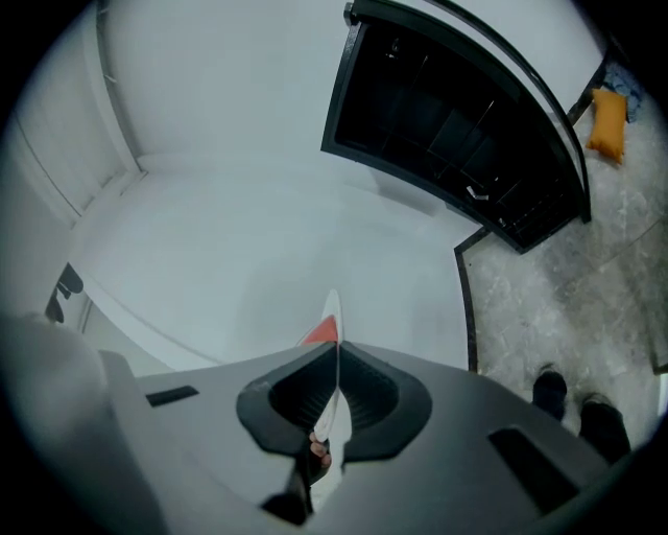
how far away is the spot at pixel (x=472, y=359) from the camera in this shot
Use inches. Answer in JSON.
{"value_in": 24.1}
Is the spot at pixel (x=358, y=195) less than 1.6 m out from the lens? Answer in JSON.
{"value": true}
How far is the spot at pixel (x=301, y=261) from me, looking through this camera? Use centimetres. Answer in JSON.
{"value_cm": 65.9}
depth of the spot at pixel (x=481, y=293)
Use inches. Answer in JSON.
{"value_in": 28.5}
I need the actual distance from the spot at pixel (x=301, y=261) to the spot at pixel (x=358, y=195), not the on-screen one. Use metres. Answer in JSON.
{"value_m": 0.479}
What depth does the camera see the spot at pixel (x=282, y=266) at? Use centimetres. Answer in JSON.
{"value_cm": 62.9}
